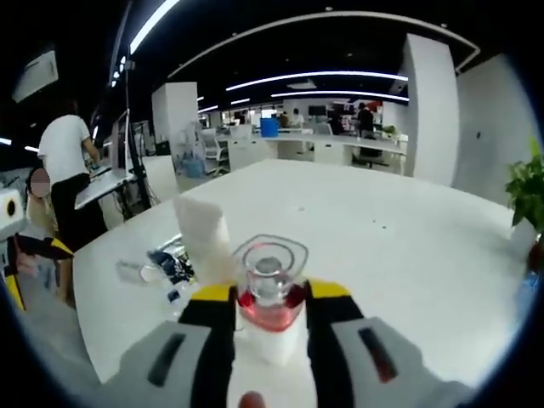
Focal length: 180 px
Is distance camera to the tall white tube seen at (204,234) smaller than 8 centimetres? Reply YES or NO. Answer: NO
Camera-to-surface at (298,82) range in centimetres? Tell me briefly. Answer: About 468.5 centimetres.
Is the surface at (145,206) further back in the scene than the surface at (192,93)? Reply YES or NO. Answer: NO
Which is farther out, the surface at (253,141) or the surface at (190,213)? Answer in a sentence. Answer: The farther one is the surface at (253,141).
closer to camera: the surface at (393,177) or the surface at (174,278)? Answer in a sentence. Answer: The surface at (174,278) is closer to the camera.
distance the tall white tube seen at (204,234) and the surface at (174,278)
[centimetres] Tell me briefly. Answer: About 23.1 centimetres.
